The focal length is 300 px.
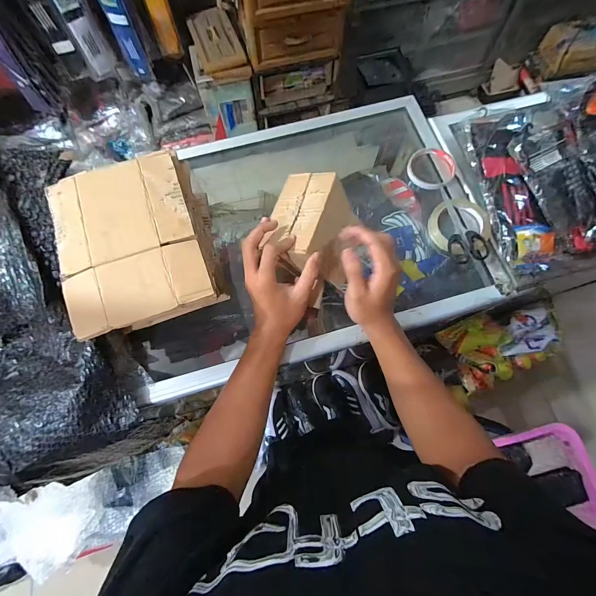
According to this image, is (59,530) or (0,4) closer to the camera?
(59,530)

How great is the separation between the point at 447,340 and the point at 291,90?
1440 mm

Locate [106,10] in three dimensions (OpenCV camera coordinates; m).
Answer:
(-0.764, -1.144, 1.229)

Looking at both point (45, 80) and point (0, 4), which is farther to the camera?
point (45, 80)

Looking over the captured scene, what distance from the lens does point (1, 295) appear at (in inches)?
16.12

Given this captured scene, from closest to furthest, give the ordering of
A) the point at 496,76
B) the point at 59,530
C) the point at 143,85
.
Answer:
the point at 59,530 → the point at 143,85 → the point at 496,76

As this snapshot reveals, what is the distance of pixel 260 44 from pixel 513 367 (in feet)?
5.719

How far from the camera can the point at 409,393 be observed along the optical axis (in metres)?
0.413

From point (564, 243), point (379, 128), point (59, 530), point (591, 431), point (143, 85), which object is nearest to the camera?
point (564, 243)

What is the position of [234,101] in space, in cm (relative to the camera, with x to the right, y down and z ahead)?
(-31.2, -96.7, 150.7)

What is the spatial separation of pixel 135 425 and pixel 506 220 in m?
0.647

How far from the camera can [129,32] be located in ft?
4.350

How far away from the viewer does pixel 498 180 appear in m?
0.497

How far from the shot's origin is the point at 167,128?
1668 mm

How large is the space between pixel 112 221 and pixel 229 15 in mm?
1626

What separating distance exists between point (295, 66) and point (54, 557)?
2.046m

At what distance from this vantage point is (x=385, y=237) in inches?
16.06

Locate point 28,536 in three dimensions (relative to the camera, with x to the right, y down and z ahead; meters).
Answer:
(-0.699, 0.621, 0.769)

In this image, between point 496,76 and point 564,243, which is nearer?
point 564,243

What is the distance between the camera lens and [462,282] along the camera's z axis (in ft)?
1.702

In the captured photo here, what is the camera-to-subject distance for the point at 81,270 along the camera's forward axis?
0.347 metres

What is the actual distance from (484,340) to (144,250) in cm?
124.7

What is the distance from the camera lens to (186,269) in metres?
0.355
